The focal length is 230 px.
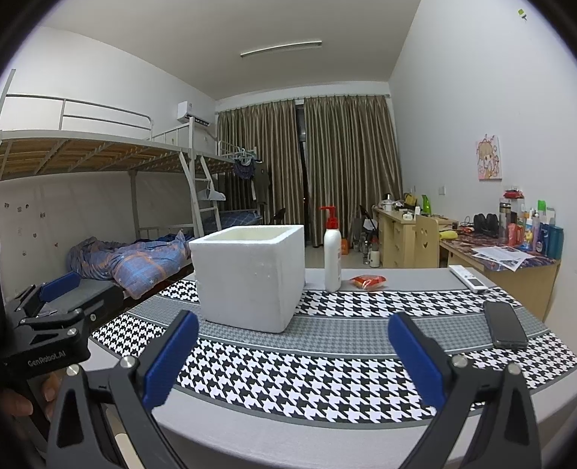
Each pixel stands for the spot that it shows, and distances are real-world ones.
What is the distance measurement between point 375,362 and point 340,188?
12.475 feet

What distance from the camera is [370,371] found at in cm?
25.7

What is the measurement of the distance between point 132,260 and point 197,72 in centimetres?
327.4

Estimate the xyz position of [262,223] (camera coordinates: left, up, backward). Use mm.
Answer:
(478, 197, -4217)

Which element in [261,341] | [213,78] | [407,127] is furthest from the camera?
[213,78]

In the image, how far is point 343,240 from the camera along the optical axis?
140.31 inches

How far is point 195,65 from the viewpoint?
8.689 feet

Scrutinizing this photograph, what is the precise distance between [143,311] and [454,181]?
2.33 metres

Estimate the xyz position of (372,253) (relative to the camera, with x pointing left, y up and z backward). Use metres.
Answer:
(-1.100, -0.241, -2.866)

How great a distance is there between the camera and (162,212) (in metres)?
2.90

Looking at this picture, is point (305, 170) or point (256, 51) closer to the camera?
point (256, 51)

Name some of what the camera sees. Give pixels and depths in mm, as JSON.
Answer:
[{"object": "houndstooth cloth", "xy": [330, 381], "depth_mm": 249}]

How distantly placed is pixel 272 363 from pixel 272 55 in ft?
12.35

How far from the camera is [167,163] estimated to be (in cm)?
234.4

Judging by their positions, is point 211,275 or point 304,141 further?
point 304,141

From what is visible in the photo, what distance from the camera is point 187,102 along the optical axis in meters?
2.97

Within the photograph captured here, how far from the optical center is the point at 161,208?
2.87m

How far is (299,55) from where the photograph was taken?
2.71 metres
